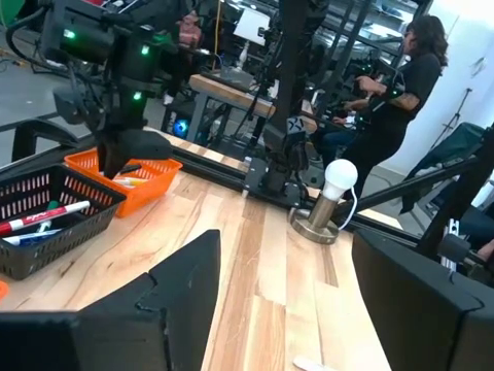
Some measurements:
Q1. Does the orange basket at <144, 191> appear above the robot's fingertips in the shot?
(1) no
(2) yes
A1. (2) yes

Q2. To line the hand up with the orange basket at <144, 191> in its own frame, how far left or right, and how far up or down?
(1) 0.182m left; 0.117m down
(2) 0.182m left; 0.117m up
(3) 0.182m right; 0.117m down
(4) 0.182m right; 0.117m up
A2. (1) 0.182m left; 0.117m down

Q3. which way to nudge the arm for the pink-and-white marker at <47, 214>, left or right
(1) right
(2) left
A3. (2) left

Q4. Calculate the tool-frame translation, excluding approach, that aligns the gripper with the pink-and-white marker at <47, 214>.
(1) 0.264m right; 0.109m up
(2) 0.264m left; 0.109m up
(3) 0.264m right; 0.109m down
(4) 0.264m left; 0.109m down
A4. (4) 0.264m left; 0.109m down

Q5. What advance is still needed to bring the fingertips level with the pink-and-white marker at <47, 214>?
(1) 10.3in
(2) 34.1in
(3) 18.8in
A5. (1) 10.3in

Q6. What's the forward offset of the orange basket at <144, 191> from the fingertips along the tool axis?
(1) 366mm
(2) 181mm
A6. (1) 366mm

